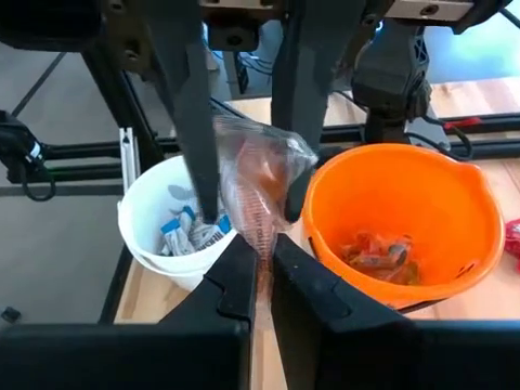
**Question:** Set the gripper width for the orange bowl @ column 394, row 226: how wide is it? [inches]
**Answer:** Probably around 6 in.

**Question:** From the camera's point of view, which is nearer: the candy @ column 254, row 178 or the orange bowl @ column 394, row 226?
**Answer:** The candy is closest.

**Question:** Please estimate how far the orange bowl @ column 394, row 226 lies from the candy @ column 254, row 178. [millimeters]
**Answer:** It comes to 363 mm.

